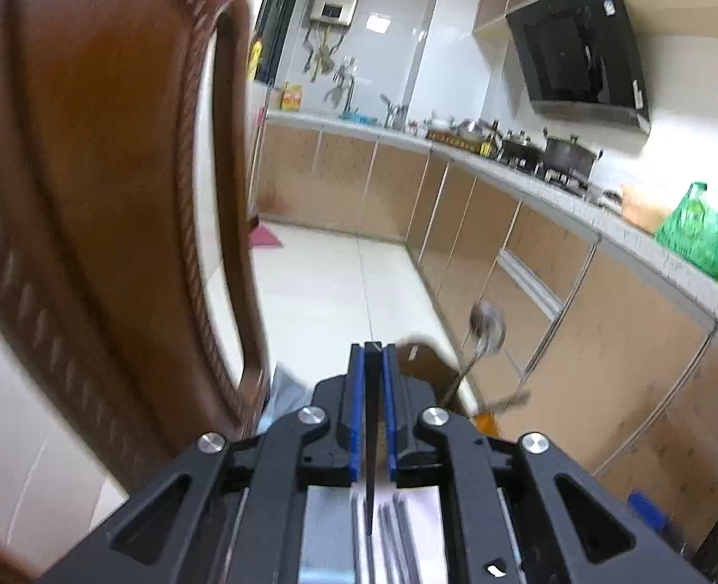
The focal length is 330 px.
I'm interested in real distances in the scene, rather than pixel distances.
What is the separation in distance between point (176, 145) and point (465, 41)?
246.8 centimetres

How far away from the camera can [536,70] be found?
4.266 feet

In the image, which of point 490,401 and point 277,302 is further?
point 277,302

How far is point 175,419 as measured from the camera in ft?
0.637

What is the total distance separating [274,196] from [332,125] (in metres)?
0.641

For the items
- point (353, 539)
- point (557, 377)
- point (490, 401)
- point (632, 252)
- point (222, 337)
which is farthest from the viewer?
point (222, 337)

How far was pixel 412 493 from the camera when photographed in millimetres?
385

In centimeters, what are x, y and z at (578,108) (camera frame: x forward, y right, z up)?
(115.9, 110.3, 90.7)

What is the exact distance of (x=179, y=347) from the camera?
0.699ft

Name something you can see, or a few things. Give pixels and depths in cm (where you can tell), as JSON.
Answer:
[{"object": "blurred metal spoon", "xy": [487, 328], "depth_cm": 38.1}, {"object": "cluttered counter", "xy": [556, 183]}, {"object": "wooden utensil holder", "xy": [423, 360], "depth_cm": 37.9}, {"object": "single black chopstick", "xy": [371, 484]}]

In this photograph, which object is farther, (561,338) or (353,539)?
(561,338)

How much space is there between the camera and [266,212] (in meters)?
2.227

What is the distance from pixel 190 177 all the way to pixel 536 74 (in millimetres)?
1941

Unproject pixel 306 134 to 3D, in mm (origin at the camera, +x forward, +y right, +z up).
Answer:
(1933, -355, 1028)

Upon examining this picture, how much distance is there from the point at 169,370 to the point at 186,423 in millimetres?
48

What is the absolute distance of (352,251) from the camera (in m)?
2.120

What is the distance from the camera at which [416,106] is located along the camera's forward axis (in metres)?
2.017

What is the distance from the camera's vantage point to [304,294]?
1.574m
